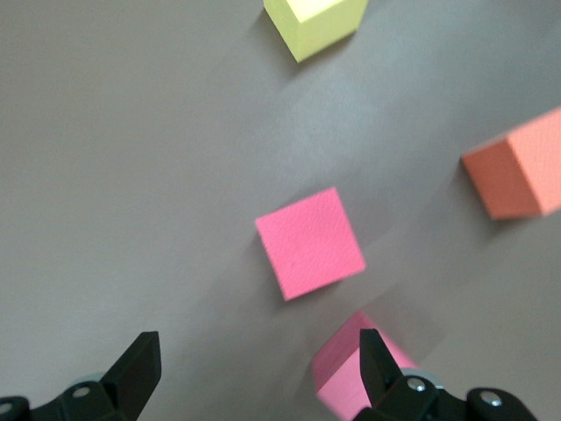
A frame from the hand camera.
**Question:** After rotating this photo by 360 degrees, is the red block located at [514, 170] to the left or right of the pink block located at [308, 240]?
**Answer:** right

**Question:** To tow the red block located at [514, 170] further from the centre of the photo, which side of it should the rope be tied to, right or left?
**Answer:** right

